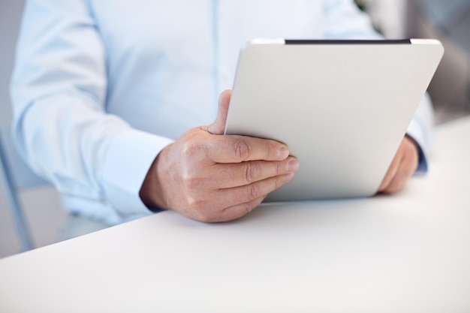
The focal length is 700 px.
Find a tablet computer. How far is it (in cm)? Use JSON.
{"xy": [332, 106], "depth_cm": 65.2}
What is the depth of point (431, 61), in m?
0.640
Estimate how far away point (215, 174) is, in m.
0.681
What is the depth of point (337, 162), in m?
0.713
